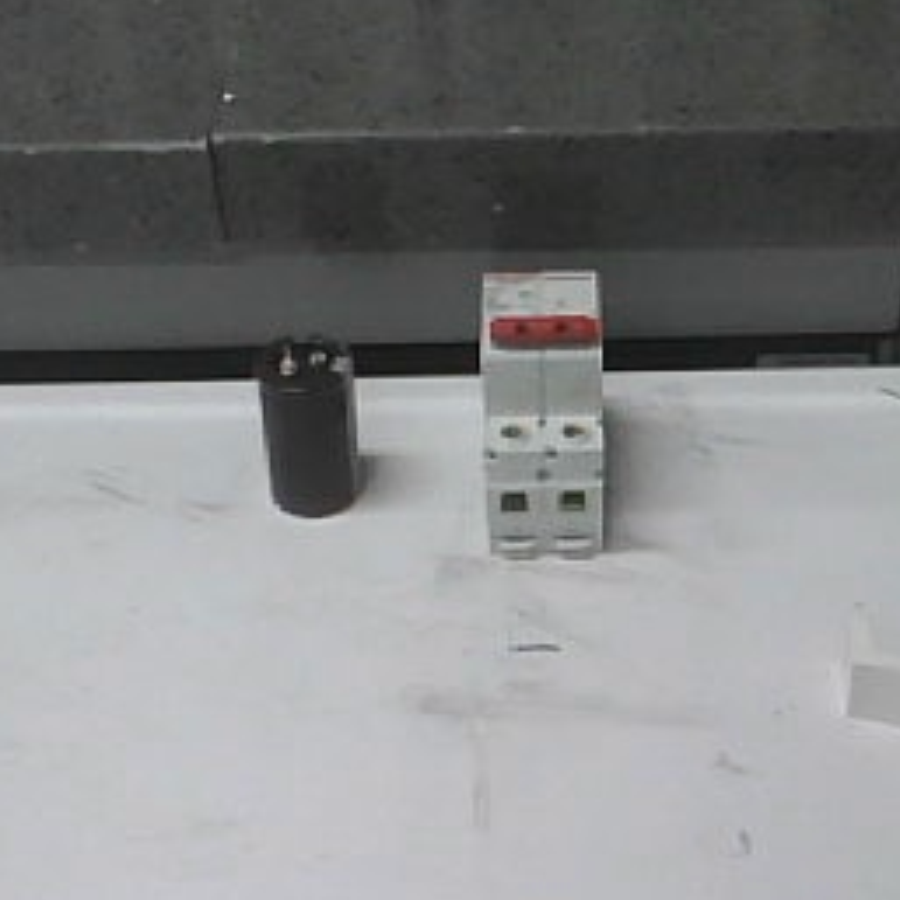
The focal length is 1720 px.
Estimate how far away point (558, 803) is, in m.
0.450
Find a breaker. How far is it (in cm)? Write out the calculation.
Location: (537, 341)
Edges: (538, 273), (547, 549)
Size in the image = √((547 - 538)² + (549 - 273)²) = 276 px
Real size ≈ 8.3 cm
Distance from the camera = focal length · real size / size in the image = 1720 · 8.3 / 276 = 51.7 cm
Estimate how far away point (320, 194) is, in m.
0.554
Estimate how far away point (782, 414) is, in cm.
57.3
